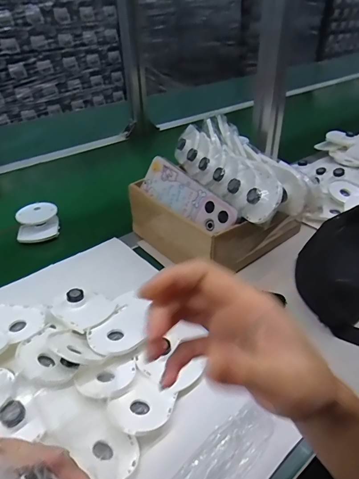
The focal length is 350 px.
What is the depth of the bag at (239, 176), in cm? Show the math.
Opposite edges: (185, 129), (302, 215)
True span: about 20.8 cm
Span in the image = sqrt((302 - 185)^2 + (215 - 129)^2) = 145 px
Distance from the camera = focal length * true span / span in the image = 350 * 20.8 / 145 = 50.2 cm
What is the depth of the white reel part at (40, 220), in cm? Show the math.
Opposite edges: (15, 220), (59, 220)
True span: about 7.1 cm
Span in the image = 59 - 15 = 44 px
Distance from the camera = focal length * true span / span in the image = 350 * 7.1 / 44 = 56.5 cm
